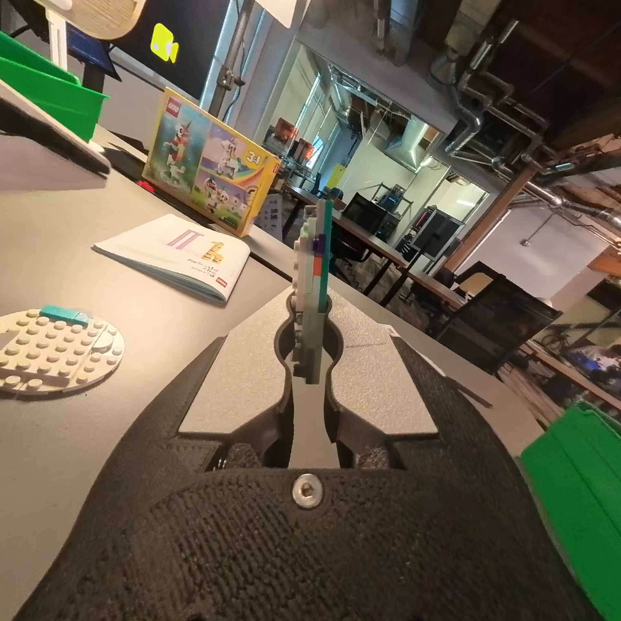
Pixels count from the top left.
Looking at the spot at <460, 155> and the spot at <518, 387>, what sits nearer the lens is the spot at <518, 387>.
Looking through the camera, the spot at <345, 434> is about 7 cm away.
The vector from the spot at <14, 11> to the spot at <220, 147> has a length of 205 cm.
